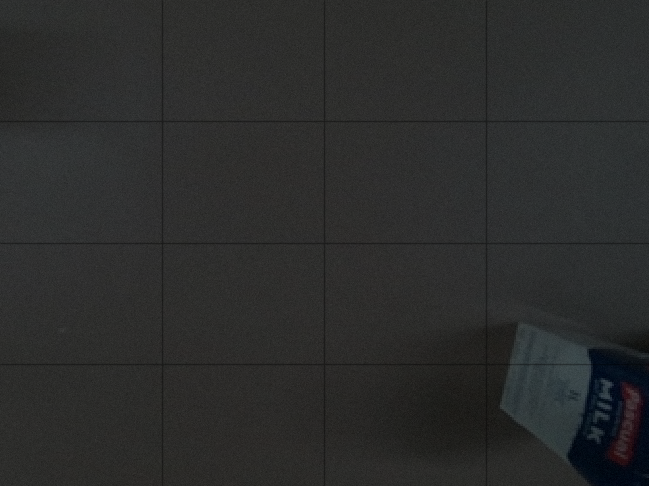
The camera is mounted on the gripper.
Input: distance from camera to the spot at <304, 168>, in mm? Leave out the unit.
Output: 520
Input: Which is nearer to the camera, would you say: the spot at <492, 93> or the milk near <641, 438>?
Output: milk near <641, 438>
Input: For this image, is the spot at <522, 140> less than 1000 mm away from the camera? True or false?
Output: true
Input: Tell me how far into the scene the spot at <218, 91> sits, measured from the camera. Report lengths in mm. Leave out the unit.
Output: 512
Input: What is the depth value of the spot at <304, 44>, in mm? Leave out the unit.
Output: 516
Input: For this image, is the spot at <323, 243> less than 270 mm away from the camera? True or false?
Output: false
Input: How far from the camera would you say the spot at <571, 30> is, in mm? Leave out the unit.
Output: 533
